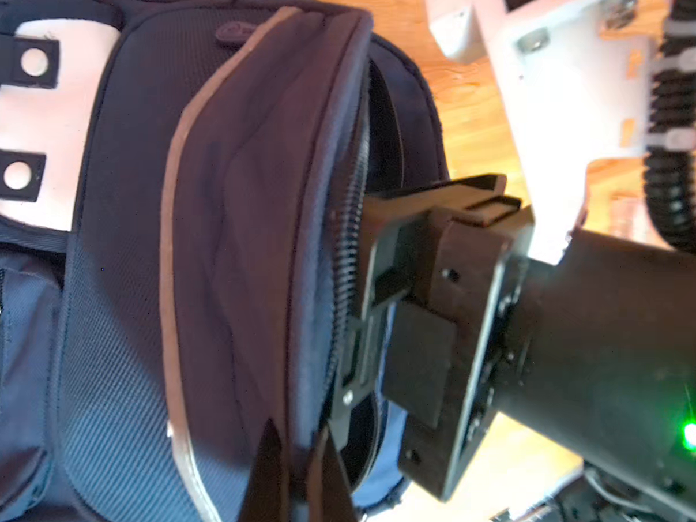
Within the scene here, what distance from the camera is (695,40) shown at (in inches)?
3.77

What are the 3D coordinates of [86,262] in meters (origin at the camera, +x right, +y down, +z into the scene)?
(-0.119, 0.001, 0.162)

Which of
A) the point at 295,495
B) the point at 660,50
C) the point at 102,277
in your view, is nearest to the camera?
the point at 295,495

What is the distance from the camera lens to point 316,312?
83 millimetres

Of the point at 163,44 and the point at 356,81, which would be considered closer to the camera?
the point at 356,81

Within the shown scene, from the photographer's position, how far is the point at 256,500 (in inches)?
2.79

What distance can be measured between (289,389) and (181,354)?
0.061 m

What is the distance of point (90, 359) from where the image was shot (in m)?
0.156

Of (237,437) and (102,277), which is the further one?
(102,277)

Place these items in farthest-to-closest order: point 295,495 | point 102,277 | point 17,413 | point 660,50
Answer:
point 17,413
point 102,277
point 660,50
point 295,495

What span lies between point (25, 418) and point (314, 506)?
0.197 meters

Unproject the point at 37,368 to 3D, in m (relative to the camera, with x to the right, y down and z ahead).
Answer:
(-0.159, 0.052, 0.184)

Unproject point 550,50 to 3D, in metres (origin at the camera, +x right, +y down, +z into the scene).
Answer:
(0.053, -0.053, 0.106)

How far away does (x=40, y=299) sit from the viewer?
18.2 centimetres

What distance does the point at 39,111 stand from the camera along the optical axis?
0.585ft

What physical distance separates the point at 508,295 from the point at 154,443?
13.4 cm

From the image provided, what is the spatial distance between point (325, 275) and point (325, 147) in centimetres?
2.7

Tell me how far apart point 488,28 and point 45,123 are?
0.211 m

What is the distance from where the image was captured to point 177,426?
0.119 meters

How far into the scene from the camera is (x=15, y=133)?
17.5 centimetres

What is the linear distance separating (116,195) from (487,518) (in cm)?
41.0

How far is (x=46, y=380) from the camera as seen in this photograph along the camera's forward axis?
7.28 inches
